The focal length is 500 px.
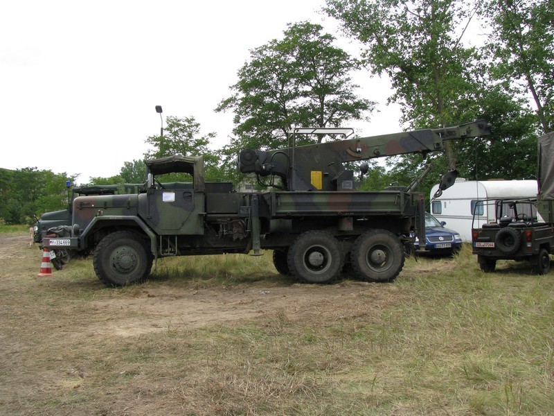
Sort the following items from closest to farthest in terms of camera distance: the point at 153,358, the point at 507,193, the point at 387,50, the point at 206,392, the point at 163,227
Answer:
the point at 206,392
the point at 153,358
the point at 163,227
the point at 507,193
the point at 387,50

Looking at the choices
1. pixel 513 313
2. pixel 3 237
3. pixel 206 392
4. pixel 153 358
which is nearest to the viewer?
pixel 206 392

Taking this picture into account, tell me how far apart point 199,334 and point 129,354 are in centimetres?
91

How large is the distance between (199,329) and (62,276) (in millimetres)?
6076

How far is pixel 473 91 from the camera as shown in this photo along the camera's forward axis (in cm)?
2114

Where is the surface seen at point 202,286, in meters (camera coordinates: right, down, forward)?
(-1.40, 1.47, 9.38)

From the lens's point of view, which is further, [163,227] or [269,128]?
[269,128]

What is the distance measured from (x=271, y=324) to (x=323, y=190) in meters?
4.95

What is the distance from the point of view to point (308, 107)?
2386 cm

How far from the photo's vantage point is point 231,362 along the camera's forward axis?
434cm

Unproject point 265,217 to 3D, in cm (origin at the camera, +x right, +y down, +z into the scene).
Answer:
(-22, 18, 964)

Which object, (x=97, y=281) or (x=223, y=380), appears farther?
(x=97, y=281)

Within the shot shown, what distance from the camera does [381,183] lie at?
24.6 m

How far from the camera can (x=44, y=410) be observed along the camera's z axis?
3457 millimetres

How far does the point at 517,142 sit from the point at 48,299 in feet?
71.3

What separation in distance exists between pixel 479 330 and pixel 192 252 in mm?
5907

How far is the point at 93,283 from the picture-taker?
9734mm

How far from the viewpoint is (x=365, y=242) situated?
9.63 metres

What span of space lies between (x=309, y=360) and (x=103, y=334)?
2495 millimetres

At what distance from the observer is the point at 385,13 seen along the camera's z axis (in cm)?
2308

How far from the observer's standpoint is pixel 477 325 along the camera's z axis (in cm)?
540

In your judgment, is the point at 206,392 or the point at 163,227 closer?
the point at 206,392

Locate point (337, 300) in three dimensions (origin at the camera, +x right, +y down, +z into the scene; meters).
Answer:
(0.90, 1.38, 7.45)
